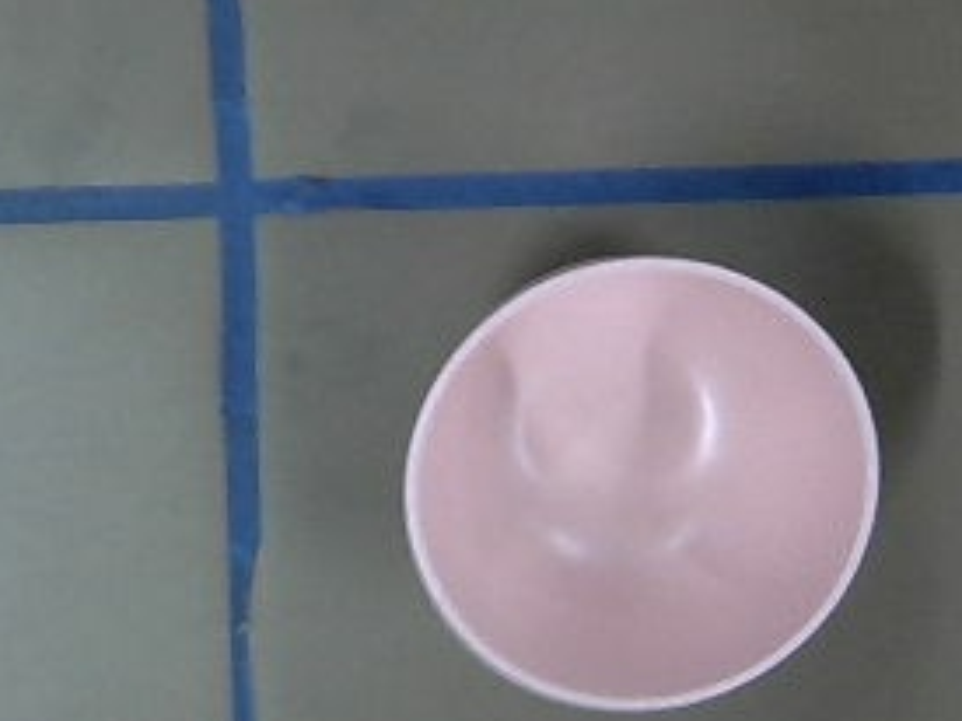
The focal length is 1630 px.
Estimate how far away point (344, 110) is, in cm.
43.9
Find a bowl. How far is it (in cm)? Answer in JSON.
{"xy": [638, 491], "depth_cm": 46.1}
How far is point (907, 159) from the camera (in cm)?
44.7
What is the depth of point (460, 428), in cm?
43.9
